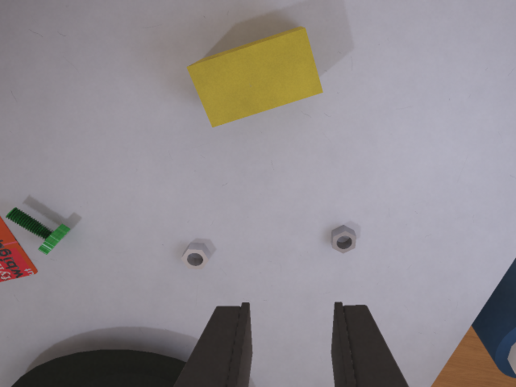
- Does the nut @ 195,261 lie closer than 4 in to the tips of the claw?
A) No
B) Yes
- A) No
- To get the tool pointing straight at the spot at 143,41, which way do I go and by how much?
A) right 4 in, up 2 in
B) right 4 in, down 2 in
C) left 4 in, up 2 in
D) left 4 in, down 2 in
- C) left 4 in, up 2 in
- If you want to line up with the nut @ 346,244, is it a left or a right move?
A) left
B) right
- B) right
